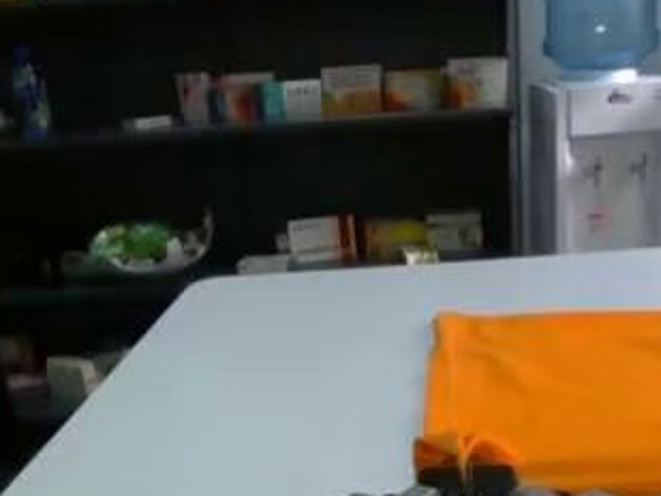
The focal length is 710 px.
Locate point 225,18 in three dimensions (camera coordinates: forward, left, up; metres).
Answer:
(1.903, 0.257, 0.580)

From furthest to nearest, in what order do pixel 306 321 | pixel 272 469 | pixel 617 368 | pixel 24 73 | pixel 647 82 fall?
pixel 24 73, pixel 647 82, pixel 306 321, pixel 617 368, pixel 272 469

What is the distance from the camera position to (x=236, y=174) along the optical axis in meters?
1.995

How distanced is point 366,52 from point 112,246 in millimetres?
813

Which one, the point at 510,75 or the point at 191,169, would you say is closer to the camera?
the point at 510,75

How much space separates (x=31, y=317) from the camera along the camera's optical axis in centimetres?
216.2

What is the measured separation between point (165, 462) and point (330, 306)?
0.243 m

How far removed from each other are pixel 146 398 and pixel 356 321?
6.97 inches

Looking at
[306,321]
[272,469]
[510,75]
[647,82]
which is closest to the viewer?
[272,469]

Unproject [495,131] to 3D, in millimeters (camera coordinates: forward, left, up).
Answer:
(1874, -442, 309)

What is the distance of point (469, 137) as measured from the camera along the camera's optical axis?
1.889 meters

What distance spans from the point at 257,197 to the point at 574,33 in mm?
929

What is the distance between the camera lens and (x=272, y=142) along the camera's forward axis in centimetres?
196.0

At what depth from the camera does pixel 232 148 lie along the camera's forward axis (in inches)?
77.89

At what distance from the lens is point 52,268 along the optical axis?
78.07 inches

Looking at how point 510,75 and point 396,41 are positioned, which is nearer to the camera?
point 510,75

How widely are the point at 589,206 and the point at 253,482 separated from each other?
1.378 meters

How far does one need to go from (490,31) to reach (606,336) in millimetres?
1491

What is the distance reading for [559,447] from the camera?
369mm

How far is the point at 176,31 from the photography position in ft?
6.325

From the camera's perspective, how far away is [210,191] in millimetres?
2017

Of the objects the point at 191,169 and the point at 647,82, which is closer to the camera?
the point at 647,82

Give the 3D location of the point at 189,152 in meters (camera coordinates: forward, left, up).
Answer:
(1.994, 0.370, 0.250)
